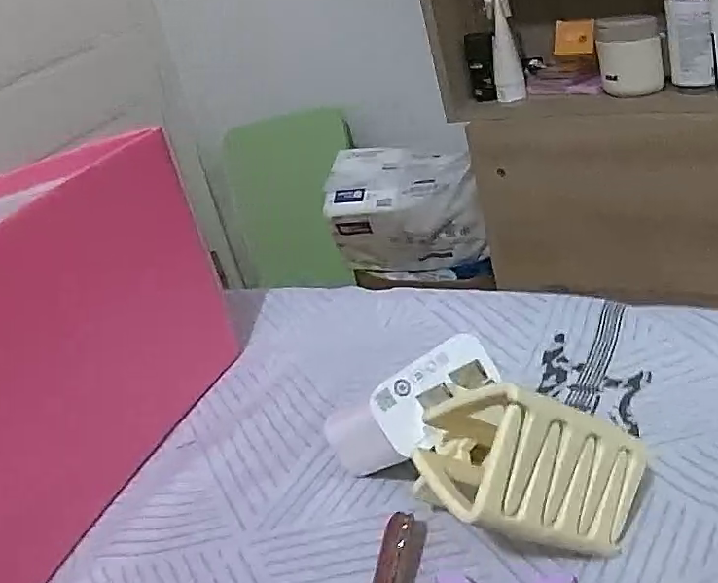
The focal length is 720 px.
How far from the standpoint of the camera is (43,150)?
1.487 m

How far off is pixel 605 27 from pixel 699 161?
253mm

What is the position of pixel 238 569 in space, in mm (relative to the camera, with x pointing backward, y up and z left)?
(-203, -80, 38)

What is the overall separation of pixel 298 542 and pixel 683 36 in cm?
100.1

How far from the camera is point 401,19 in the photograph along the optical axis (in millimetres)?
1473

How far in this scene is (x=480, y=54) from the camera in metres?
1.146

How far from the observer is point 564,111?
1.042 m

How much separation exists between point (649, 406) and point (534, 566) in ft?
0.242

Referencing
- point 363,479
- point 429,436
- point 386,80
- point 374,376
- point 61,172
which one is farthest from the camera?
point 386,80

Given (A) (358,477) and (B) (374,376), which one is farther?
(B) (374,376)

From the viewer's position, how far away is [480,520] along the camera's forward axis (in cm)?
14.9

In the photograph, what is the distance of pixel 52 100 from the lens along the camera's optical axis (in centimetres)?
150.5

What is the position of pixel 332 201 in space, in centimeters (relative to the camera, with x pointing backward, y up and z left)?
(-142.1, 17.6, 5.5)

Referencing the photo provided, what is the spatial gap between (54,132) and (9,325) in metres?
1.463

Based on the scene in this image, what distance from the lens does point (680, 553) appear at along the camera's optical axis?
0.524 feet

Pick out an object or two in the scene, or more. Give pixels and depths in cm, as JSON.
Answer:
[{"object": "white charger", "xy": [403, 411], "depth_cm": 20.0}, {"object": "key", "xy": [395, 577], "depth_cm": 15.9}]

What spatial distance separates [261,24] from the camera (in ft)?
5.373
